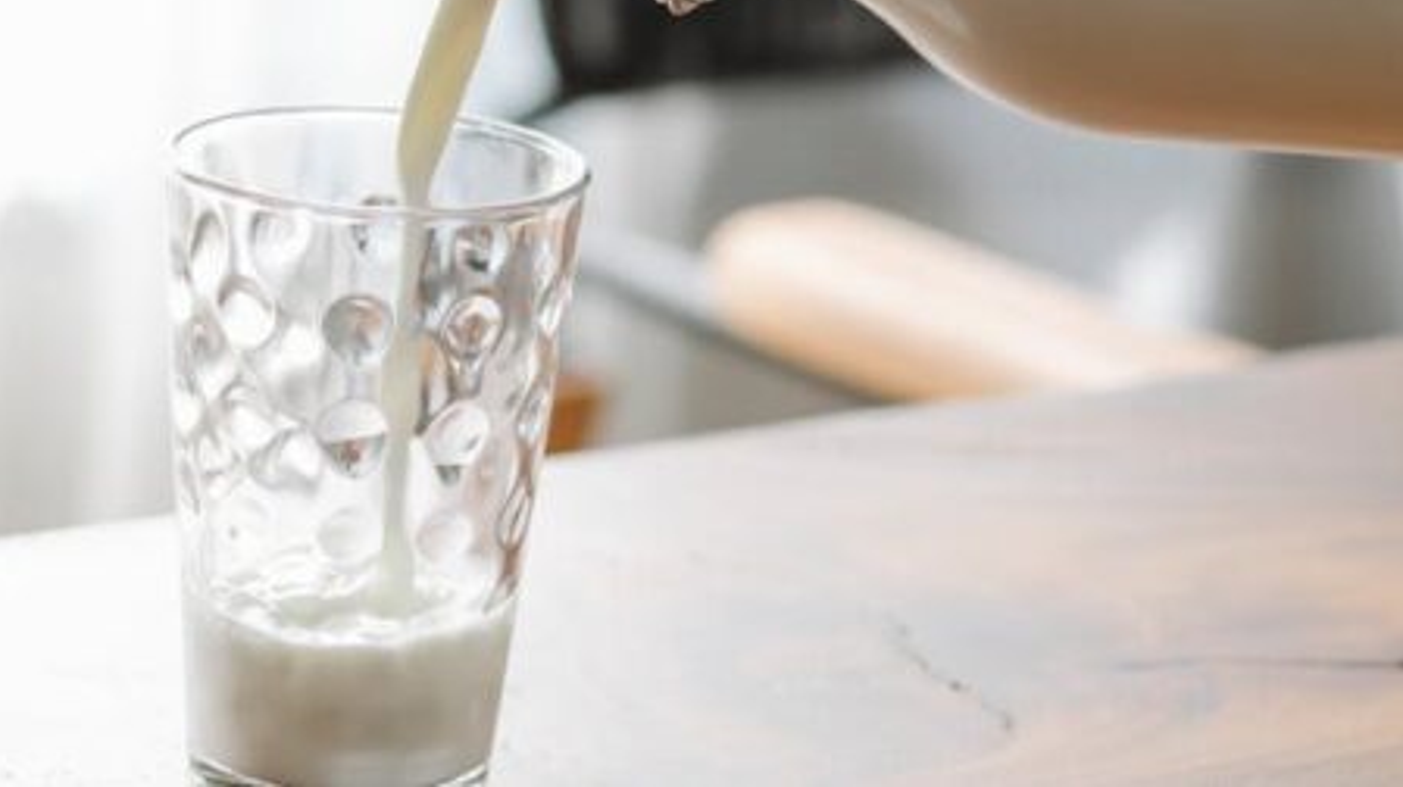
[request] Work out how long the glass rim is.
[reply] Approx. 7.8 cm
